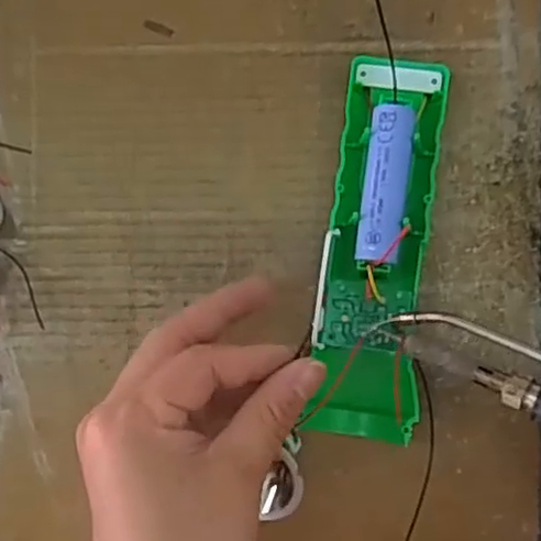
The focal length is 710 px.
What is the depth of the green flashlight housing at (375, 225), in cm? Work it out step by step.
Opposite edges: (395, 62), (359, 438)
Actual span ~ 15.7 cm
Span in the image = sqrt((395 - 359)**2 + (438 - 62)**2) = 378 px
Depth = focal length * actual span / span in the image = 710 * 15.7 / 378 = 29.5 cm
